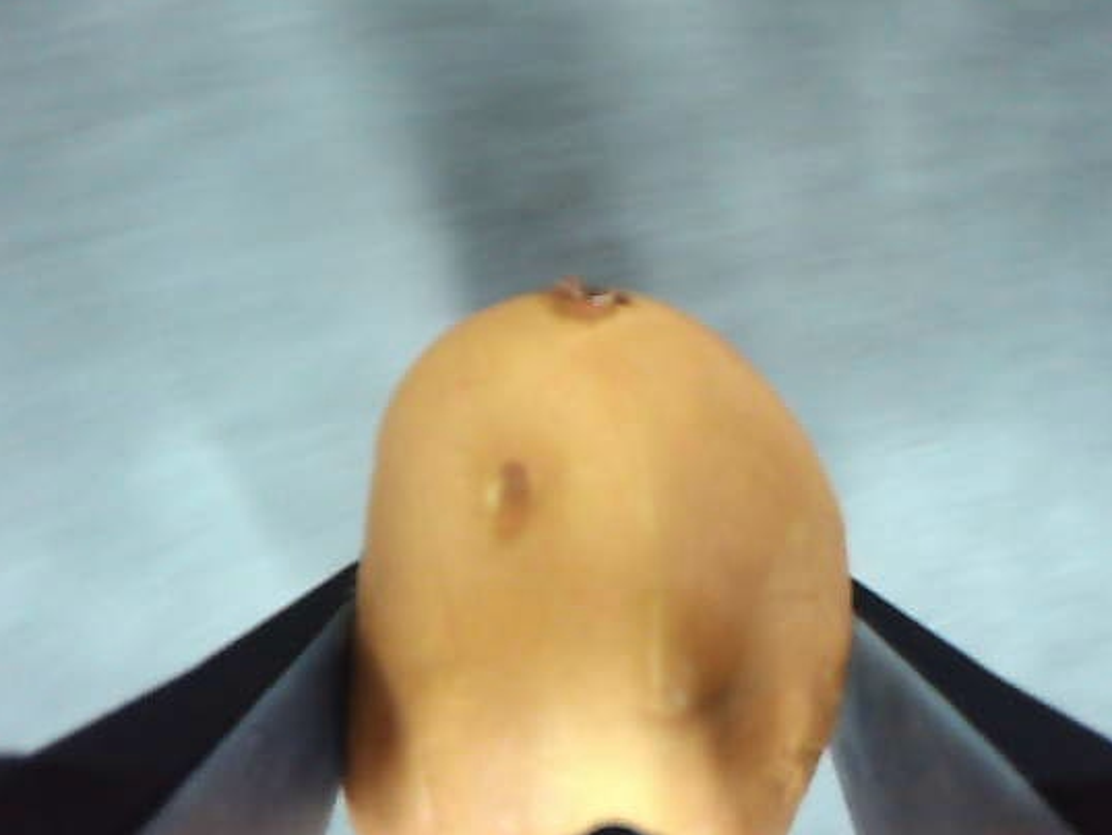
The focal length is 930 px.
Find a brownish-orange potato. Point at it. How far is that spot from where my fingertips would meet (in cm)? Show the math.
Where the fingertips would meet: pixel (602, 584), depth ≈ 13.4 cm
Brownish-orange potato: pixel (602, 633), depth ≈ 8.0 cm
Ahead = object depth - fingertip depth = 8.0 - 13.4 = -5.4 cm
Right of the fingertips ≈ 0.0 cm
Down from the fingertips ≈ -0.6 cm
Straight-line distance = √(ahead² + right² + down²) = √((-5.4)² + 0.0² + (-0.6)²) = 5.4 cm
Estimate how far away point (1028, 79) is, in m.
0.139
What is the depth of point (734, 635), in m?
0.084
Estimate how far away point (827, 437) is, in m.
0.164
